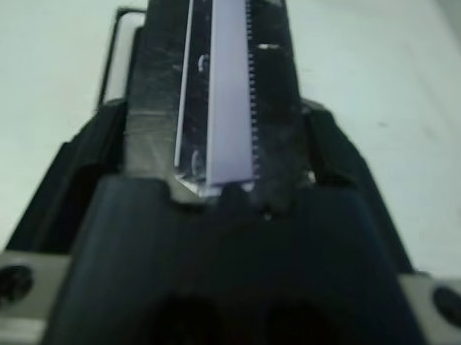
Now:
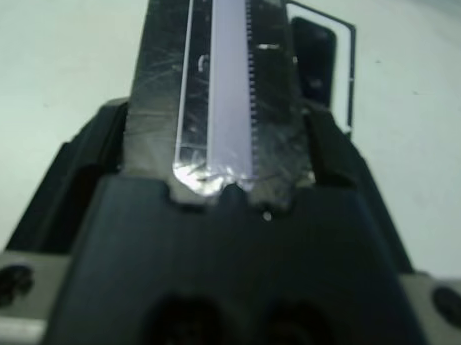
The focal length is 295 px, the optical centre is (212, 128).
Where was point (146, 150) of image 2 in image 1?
moved
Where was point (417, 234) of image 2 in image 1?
hidden
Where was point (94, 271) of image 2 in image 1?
on the gripper
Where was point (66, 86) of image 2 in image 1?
out of view
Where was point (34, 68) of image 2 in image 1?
out of view
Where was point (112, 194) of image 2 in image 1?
on the gripper
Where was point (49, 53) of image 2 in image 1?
out of view
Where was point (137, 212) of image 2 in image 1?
on the gripper
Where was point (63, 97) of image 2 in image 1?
out of view
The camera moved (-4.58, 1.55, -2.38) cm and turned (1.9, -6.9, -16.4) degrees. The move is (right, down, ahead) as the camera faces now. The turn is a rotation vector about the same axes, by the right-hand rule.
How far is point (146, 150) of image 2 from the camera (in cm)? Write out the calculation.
In image 1: it moved, so can't triangulate
Depth ≈ 8.1 cm
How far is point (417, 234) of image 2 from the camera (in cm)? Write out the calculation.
In image 1: hidden, so can't triangulate
Depth ≈ 16.1 cm
